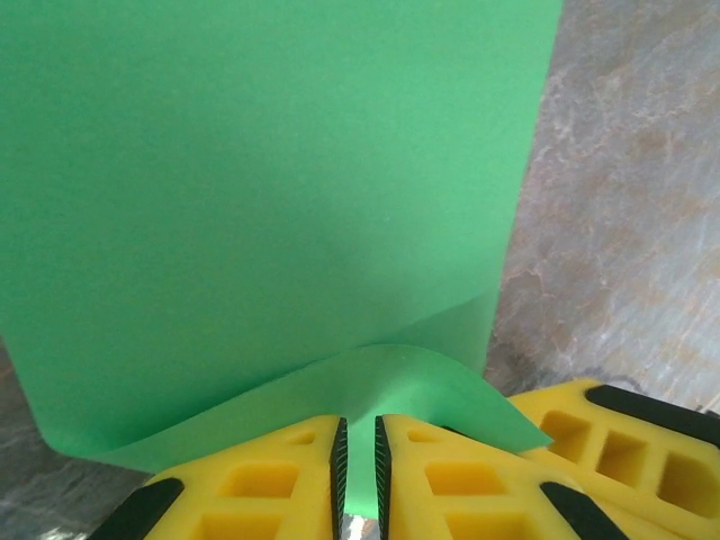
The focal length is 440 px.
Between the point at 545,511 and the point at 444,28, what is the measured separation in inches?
2.93

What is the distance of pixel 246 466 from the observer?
69 mm

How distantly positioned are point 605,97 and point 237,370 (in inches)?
4.30

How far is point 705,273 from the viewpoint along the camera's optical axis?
23.1 centimetres

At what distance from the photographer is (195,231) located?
6.2 centimetres

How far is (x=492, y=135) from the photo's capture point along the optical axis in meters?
0.091

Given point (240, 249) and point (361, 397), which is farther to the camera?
point (361, 397)

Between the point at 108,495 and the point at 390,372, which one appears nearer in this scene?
the point at 108,495

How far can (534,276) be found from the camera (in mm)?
123

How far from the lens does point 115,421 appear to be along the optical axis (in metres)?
0.065

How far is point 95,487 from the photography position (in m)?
0.068

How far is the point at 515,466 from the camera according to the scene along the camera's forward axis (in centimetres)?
6.7

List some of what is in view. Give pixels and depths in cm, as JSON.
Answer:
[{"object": "sheet", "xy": [271, 191], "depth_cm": 6.7}]

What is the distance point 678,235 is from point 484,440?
14.2cm

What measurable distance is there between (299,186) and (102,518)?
6.2 centimetres

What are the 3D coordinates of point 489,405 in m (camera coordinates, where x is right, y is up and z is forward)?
(0.035, -0.035, 0.113)

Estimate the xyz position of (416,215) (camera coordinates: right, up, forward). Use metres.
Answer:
(0.012, 0.011, 0.087)

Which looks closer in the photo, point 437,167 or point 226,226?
point 226,226
